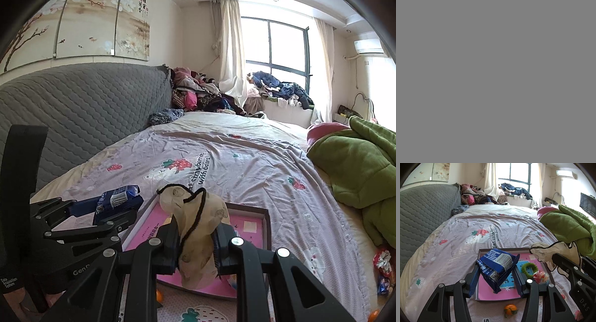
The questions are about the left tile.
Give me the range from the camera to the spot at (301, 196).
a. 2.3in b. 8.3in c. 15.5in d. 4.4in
c. 15.5in
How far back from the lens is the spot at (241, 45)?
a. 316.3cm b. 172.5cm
b. 172.5cm
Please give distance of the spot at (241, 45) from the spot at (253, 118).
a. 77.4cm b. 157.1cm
b. 157.1cm
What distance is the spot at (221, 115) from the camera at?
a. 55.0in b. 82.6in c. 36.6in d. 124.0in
a. 55.0in
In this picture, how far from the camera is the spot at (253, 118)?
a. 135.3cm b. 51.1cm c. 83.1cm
a. 135.3cm
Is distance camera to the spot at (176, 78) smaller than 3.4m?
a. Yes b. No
a. Yes
